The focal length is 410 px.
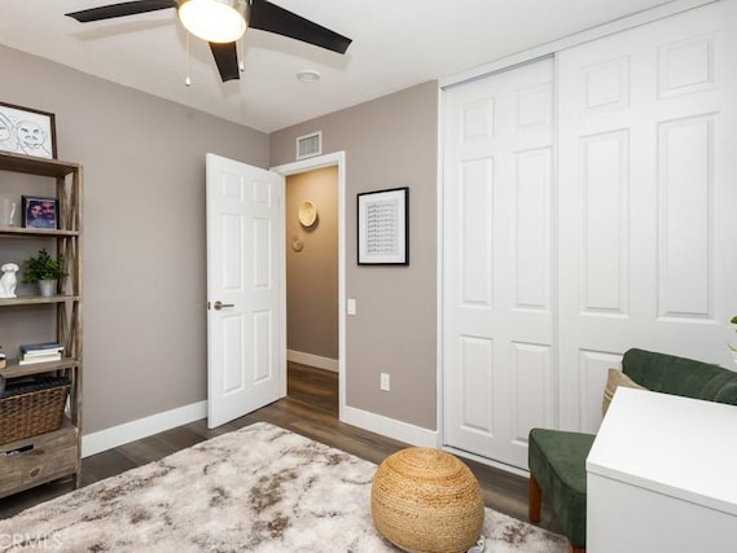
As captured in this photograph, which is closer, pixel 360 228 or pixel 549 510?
pixel 549 510

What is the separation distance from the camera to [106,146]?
8.94 ft

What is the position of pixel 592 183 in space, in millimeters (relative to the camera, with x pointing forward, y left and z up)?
(2265, -1211, 505)

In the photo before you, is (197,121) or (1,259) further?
(197,121)

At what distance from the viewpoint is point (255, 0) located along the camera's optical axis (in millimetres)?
1481

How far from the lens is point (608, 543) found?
2.92 feet

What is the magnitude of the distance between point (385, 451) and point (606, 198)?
6.73 feet

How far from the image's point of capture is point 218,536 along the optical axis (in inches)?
70.9

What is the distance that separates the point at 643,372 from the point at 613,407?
0.82 m

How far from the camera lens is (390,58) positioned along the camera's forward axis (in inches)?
99.9

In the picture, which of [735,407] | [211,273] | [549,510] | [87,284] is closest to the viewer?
[735,407]

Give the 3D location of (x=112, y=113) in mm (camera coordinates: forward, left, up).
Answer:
(2754, 1777, 1129)

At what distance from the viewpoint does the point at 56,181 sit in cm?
250

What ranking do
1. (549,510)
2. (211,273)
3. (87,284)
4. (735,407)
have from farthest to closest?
(211,273)
(87,284)
(549,510)
(735,407)

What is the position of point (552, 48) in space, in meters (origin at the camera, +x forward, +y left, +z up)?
(2.36, -1.04, 1.29)

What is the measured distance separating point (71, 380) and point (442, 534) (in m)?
2.15

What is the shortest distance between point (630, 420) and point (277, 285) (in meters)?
3.07

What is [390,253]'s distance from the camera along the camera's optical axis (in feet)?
9.97

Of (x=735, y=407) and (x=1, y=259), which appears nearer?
(x=735, y=407)

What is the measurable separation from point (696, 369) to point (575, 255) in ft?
2.63

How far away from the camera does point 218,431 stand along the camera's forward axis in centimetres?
304

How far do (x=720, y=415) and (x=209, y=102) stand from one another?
3.44 metres

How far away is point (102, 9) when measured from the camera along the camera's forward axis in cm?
156
